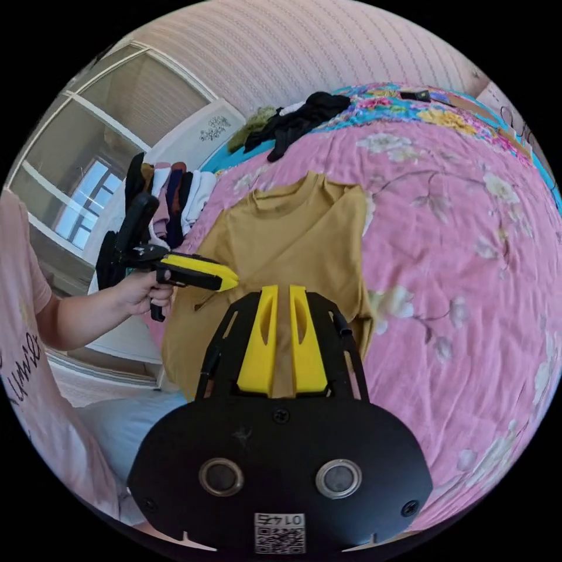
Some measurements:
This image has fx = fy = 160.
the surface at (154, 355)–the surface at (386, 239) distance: 2.001 m
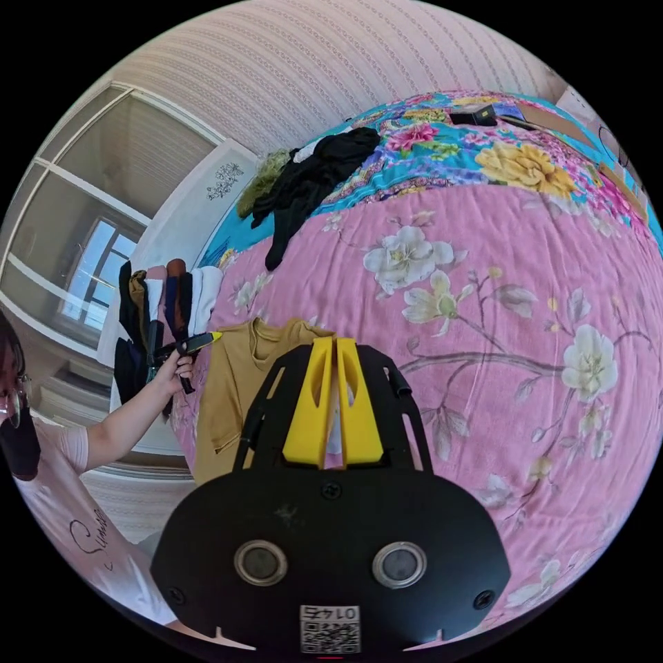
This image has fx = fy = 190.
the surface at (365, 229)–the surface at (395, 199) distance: 0.099 m
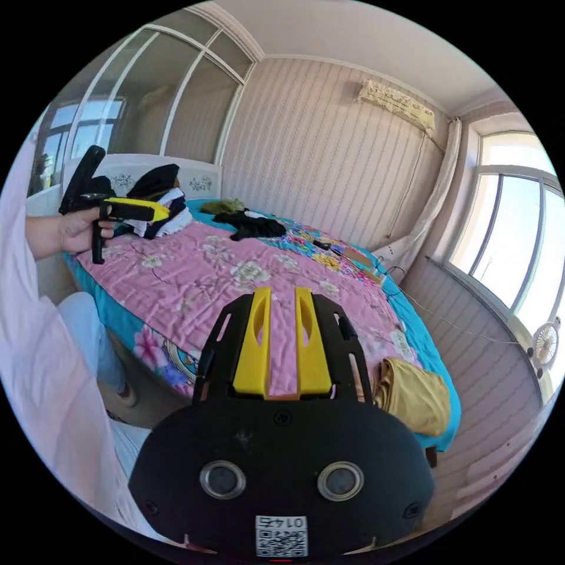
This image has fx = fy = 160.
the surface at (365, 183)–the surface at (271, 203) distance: 1.225 m
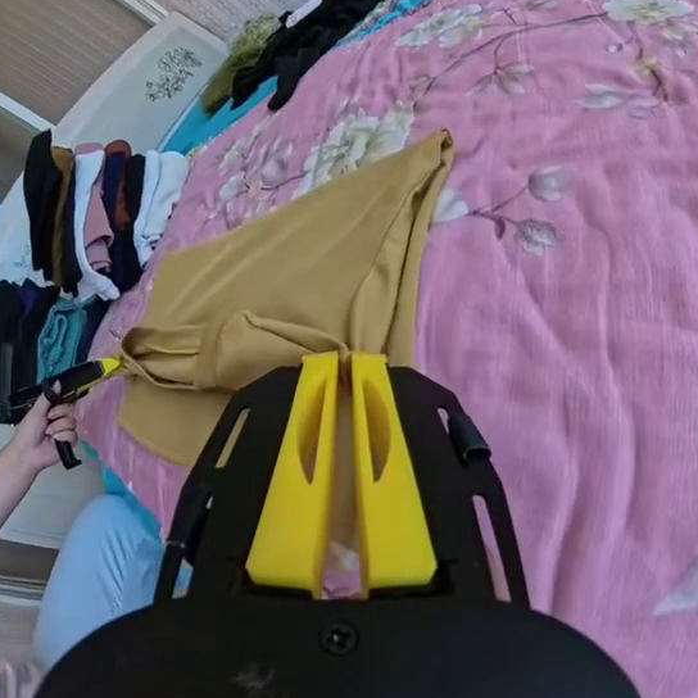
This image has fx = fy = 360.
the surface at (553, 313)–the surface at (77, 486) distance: 1.823 m
